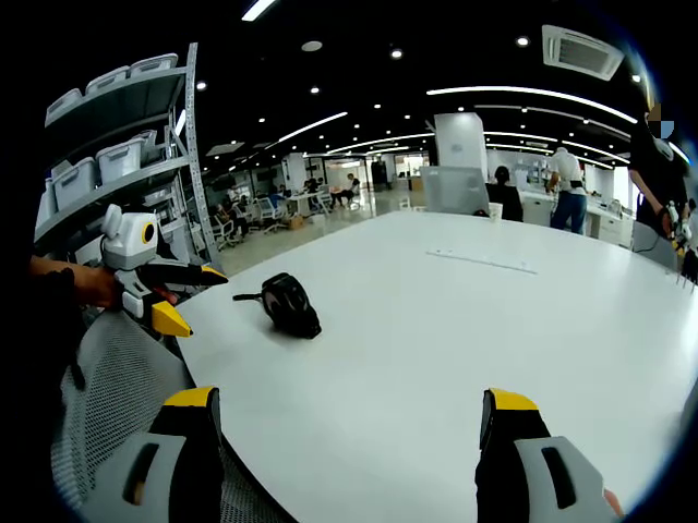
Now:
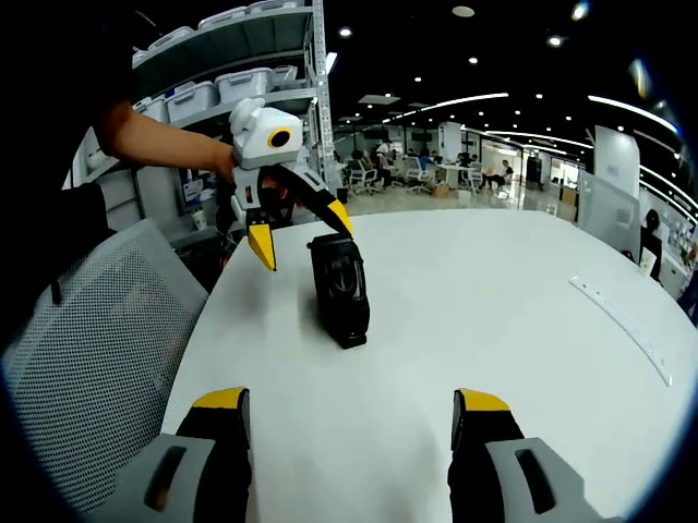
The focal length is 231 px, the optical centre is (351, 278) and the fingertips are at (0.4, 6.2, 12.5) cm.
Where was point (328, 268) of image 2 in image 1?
[280, 299]
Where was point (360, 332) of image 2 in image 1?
[316, 324]
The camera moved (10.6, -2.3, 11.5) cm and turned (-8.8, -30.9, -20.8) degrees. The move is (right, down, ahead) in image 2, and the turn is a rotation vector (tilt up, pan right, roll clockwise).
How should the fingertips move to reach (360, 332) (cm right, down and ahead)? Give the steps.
Match in image 1: (316, 324)
Lens distortion: small
Without the rotation = (316, 324) rotated by (8.8, 30.9, 20.8) degrees = (434, 297)
Disparity in x = 434 - 360 = 74 px
Pixels from centre = 434 - 351 = 83 px
Depth = (focal length * move right - pixels from centre * move ahead) / disparity = (231 * 10.6 - 83 * 11.5) / 74 = (2448.6 - 954.5) / 74 = 1494.1 / 74 = 20.2 cm
Right of the camera: about 0.8 cm
Down from the camera: about 4.9 cm
From the fingertips = (right, down, depth) - fingertips = (0.8, 4.9, 20.2) - (0.4, 6.2, 12.5) = (0.4, -1.3, 7.7) cm
Between the fingers? no
